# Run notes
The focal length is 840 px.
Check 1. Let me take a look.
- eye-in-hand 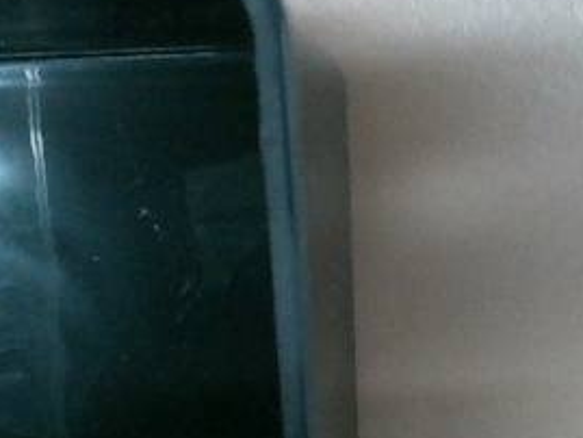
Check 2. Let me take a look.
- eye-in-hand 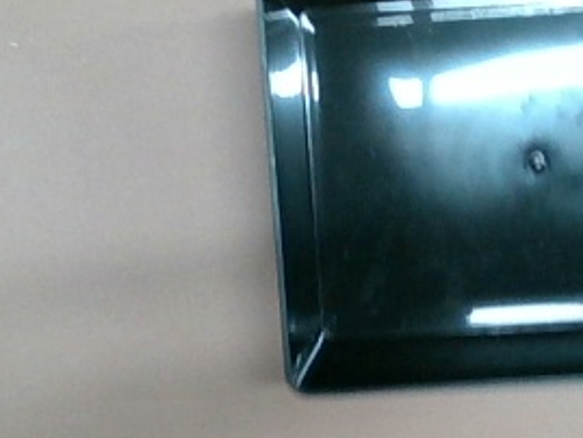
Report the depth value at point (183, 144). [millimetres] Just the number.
578

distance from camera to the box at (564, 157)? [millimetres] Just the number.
540

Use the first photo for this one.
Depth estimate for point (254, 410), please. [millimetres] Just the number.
225

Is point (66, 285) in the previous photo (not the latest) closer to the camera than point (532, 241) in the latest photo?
Yes

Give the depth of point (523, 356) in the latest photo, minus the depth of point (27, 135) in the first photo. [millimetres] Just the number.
293

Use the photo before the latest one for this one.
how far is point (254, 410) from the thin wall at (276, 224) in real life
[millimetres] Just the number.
119

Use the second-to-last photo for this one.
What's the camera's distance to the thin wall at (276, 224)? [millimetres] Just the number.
117

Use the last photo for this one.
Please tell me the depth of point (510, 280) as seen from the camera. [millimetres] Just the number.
552

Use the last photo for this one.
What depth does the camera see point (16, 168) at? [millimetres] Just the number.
596

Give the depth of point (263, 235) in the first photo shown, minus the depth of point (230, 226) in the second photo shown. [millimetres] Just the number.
-363

